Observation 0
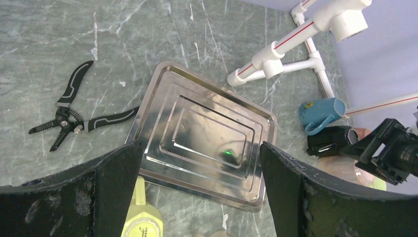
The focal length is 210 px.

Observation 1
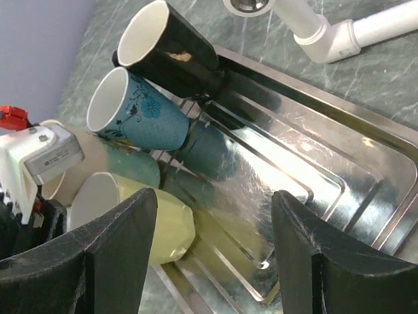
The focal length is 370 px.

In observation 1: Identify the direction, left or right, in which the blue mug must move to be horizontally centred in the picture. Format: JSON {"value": "right"}
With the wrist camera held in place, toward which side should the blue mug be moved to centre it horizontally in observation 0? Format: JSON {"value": "left"}
